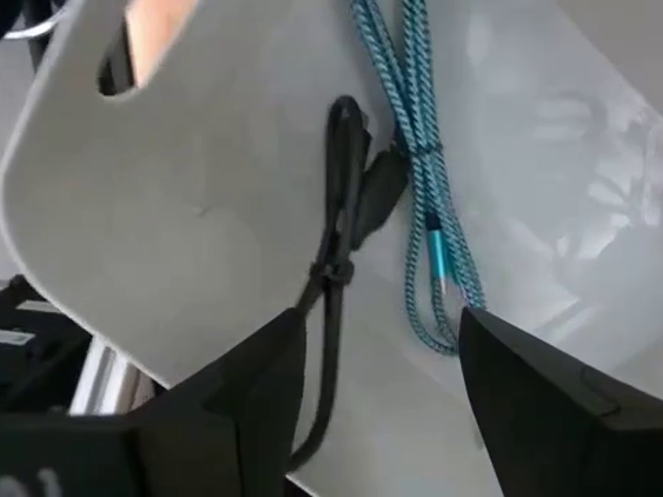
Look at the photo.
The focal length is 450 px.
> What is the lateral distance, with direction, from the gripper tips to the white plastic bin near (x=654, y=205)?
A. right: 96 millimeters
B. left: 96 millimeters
A
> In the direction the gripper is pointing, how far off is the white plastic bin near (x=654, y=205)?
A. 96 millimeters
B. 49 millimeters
B
